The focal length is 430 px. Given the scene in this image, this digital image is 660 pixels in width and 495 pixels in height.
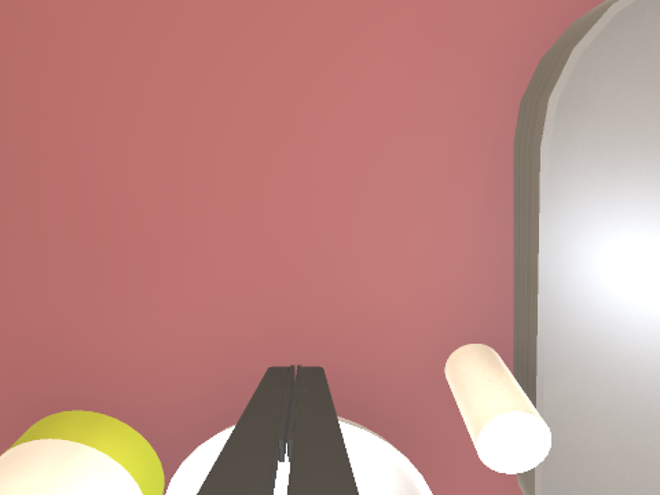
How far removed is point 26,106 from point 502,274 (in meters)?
0.155

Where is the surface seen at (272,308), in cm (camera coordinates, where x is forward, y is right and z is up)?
(14.4, -1.9, -2.1)

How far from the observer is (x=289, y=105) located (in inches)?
4.96

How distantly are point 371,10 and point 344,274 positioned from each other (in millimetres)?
77

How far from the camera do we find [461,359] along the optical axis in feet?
0.458

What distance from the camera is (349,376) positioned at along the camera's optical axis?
15.0 cm

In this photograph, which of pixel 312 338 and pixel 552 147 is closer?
pixel 552 147

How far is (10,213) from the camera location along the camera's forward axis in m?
0.137

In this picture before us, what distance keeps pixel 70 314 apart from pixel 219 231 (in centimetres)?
6.1

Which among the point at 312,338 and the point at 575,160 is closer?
the point at 575,160

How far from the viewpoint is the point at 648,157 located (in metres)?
0.125

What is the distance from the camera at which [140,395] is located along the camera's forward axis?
15.4cm

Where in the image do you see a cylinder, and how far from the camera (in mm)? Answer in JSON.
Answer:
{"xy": [497, 410], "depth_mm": 113}

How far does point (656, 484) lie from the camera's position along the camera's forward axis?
6.13 inches

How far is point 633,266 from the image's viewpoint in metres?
0.134

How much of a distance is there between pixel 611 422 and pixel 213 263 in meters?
0.146

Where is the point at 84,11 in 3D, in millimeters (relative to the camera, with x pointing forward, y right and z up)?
(121, -69, 66)
